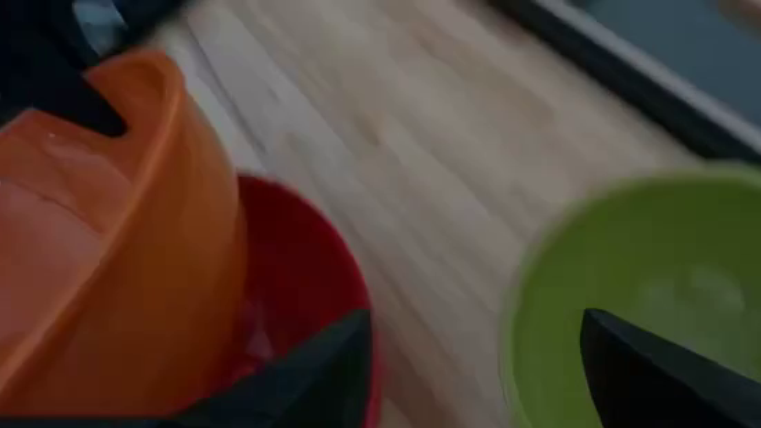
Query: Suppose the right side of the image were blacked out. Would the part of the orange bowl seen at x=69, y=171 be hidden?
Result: no
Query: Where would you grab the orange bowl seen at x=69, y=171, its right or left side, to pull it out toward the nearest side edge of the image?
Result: left
